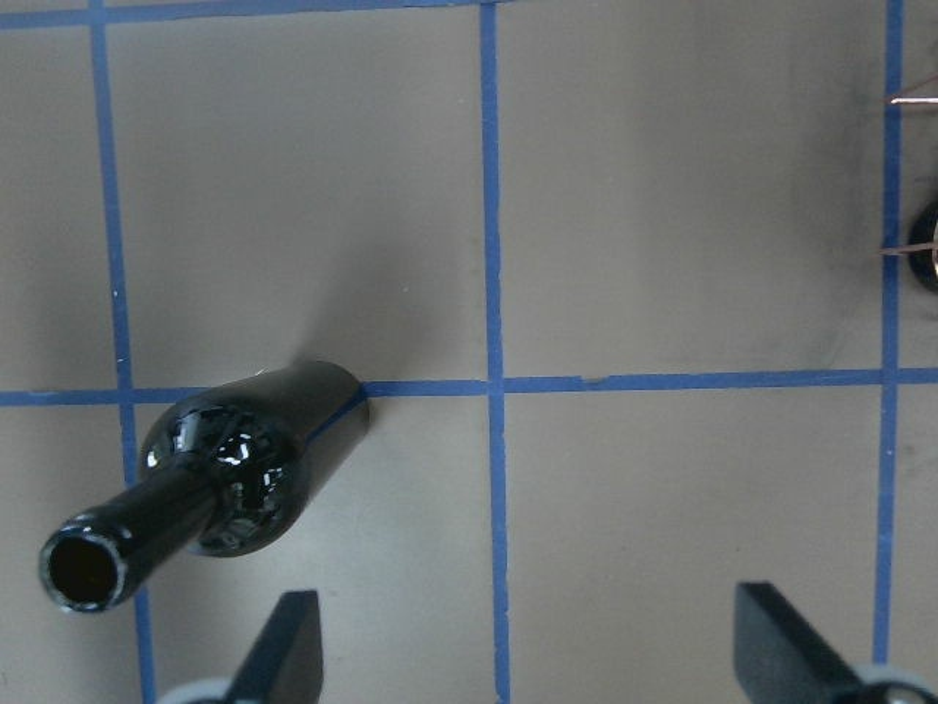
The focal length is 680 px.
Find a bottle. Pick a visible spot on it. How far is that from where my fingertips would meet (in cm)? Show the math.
Where the fingertips would meet: at (523, 602), depth ≈ 16.0 cm
Bottle: at (239, 455), depth ≈ 26.6 cm
Forward = object depth − fingertip depth = 26.6 − 16.0 = 10.6 cm
Right of the fingertips ≈ -10.4 cm
Down from the fingertips ≈ -1.8 cm
Straight-line distance = √(forward² + right² + down²) = √(10.6² + (-10.4)² + (-1.8)²) = 15.0 cm
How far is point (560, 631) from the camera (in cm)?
44.3
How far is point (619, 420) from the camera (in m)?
0.429
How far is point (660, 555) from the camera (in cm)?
43.6
